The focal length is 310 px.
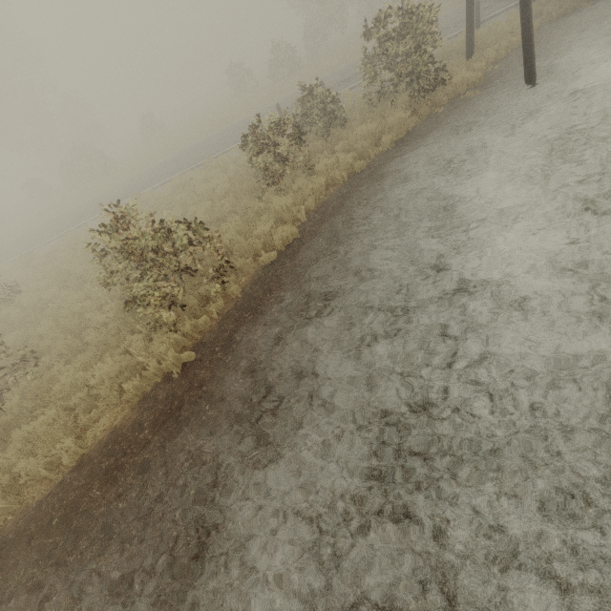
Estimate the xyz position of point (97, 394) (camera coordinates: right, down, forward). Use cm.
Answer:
(-443, 190, 652)

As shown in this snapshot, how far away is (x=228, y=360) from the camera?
575cm

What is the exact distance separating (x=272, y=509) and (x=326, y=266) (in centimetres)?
451

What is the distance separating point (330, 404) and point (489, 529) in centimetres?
215

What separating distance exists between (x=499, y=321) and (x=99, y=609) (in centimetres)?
630

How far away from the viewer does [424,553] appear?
298 cm

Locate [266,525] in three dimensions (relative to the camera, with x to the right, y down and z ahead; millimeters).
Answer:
(-460, 2617, 3633)

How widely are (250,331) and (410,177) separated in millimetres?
5757

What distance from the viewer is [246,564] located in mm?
3439

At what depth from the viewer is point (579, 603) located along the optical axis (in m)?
2.46

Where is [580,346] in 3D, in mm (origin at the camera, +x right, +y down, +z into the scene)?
(3379, 498, 3748)

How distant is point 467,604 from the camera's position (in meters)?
2.66

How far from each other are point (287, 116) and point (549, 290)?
7720mm

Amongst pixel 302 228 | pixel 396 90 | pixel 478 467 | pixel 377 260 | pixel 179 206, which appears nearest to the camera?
pixel 478 467

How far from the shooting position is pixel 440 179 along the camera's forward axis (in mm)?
7387

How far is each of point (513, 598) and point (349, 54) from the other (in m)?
29.9

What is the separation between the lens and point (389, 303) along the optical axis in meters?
5.30

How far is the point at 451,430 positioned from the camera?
143 inches

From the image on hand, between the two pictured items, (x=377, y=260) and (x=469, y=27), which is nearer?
(x=377, y=260)

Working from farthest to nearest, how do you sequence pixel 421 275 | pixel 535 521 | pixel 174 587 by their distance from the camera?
1. pixel 421 275
2. pixel 174 587
3. pixel 535 521

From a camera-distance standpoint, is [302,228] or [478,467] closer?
[478,467]

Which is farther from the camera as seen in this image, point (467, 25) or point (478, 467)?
point (467, 25)
